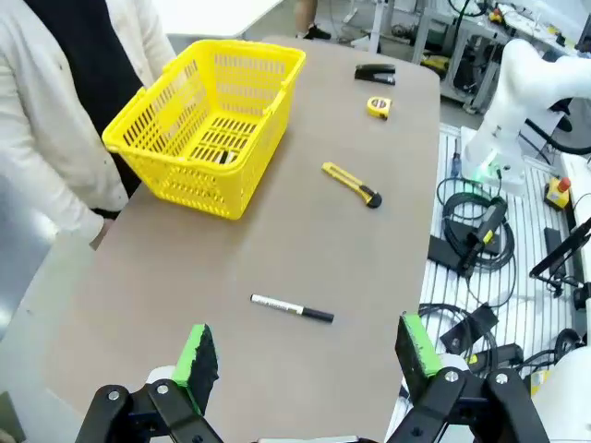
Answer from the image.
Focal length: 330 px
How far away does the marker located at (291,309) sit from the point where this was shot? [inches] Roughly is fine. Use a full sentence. Along the camera's viewing axis, the marker located at (291,309) is 21 inches out.
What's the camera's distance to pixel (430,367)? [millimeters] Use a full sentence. The distance between the lens and pixel (430,367) is 99 millimeters.
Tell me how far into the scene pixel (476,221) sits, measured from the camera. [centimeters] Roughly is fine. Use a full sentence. Pixel (476,221) appears at a camera distance of 80 centimeters.
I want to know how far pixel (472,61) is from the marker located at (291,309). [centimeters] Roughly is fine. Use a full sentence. A string stretched from pixel (472,61) to the marker located at (291,309) would measure 268 centimeters.
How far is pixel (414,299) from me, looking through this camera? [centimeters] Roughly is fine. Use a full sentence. In camera coordinates, pixel (414,299) has a depth of 54 centimeters.
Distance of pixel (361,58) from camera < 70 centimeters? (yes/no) No
